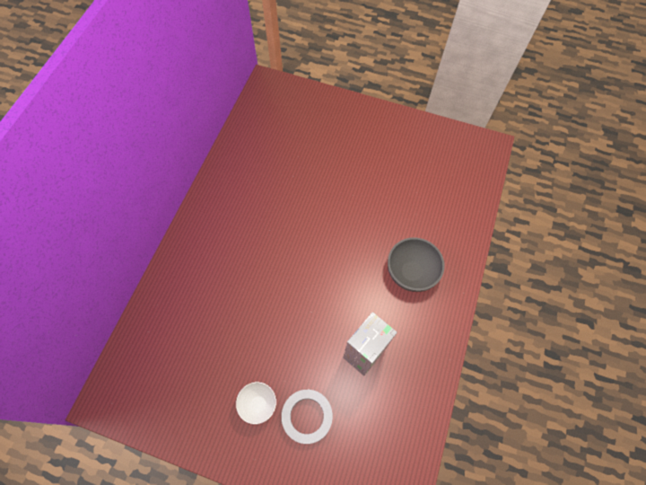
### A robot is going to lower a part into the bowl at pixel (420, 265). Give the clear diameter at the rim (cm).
13.1 cm.

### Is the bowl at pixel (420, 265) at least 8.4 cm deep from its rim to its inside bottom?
No.

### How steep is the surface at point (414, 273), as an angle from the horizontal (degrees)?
0°.

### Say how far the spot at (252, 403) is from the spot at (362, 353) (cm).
31.4 cm.

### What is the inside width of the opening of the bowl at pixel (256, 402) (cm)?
8.6 cm.

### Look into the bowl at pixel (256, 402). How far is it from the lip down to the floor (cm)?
4.3 cm.

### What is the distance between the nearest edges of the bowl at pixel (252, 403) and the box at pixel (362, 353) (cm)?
18.0 cm.

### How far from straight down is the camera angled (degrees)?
24°.

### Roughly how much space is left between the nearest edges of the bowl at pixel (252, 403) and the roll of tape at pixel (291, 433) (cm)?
1.9 cm.

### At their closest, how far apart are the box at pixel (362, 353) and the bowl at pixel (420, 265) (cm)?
13.4 cm.

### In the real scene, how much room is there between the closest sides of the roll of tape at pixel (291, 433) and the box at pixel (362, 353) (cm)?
9.8 cm.

